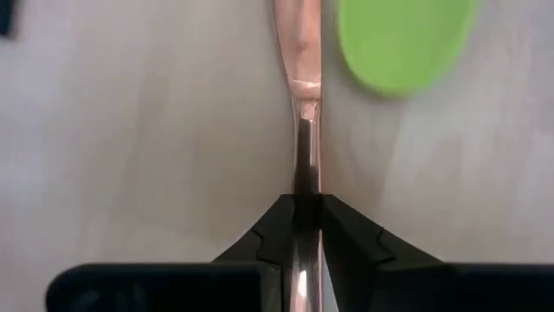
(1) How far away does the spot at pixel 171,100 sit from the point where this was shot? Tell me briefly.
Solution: Looking through the camera, the spot at pixel 171,100 is about 120 millimeters away.
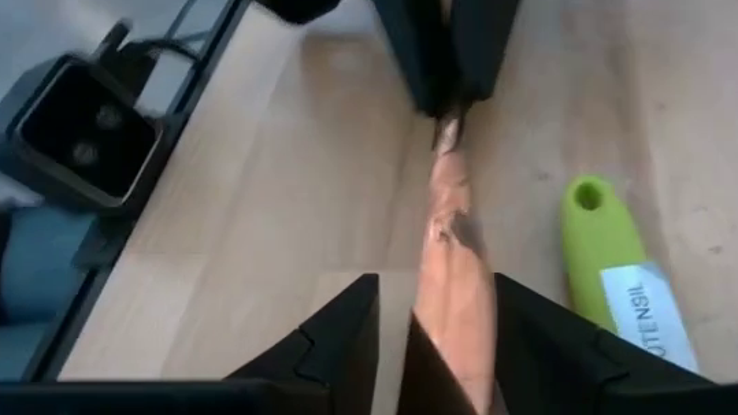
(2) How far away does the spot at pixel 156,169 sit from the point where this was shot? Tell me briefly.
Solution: Looking through the camera, the spot at pixel 156,169 is about 193 millimeters away.
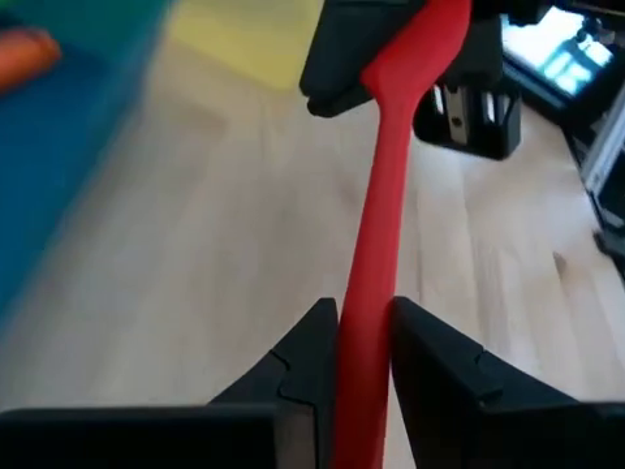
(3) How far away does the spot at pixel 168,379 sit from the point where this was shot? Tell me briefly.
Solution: Looking through the camera, the spot at pixel 168,379 is about 161 millimeters away.
